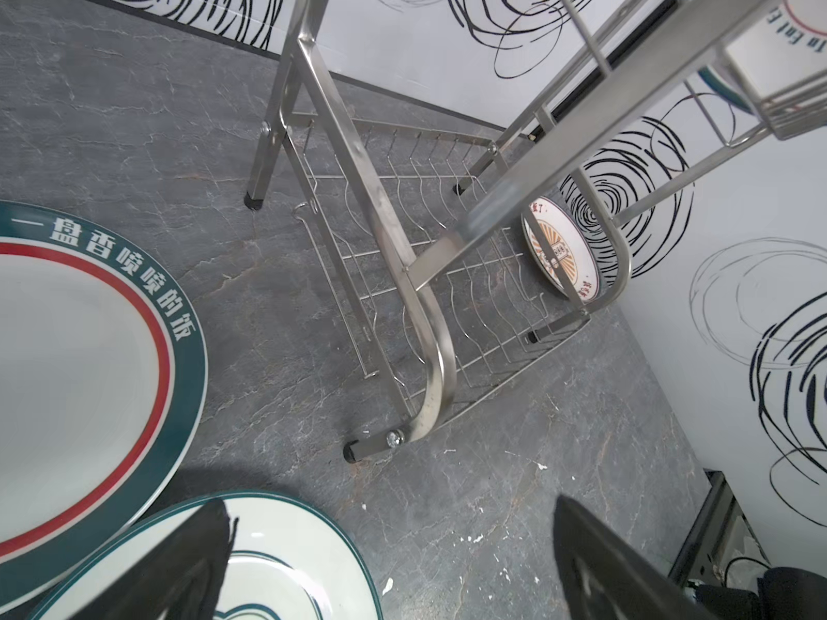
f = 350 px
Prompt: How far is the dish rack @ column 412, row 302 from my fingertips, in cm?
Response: 10.0 cm

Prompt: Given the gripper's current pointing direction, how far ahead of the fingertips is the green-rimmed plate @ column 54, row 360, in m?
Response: 0.110 m

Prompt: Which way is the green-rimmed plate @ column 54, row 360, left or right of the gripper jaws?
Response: Left

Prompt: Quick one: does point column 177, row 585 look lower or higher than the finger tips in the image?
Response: Lower

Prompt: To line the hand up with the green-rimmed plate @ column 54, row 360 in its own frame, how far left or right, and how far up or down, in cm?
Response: Left by 19.6 cm / down by 2.5 cm

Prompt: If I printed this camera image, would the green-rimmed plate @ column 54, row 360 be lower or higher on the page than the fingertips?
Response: Higher

